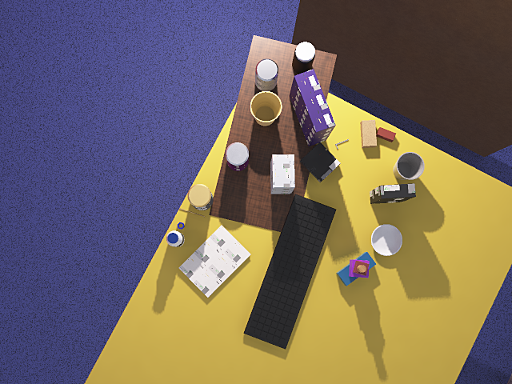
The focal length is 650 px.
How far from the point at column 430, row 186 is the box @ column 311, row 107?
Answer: 0.5m
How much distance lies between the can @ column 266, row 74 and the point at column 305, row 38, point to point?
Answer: 0.8m
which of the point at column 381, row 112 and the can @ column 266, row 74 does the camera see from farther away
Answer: The point at column 381, row 112
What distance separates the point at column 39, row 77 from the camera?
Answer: 2.9m
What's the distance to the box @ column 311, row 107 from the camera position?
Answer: 1.8m
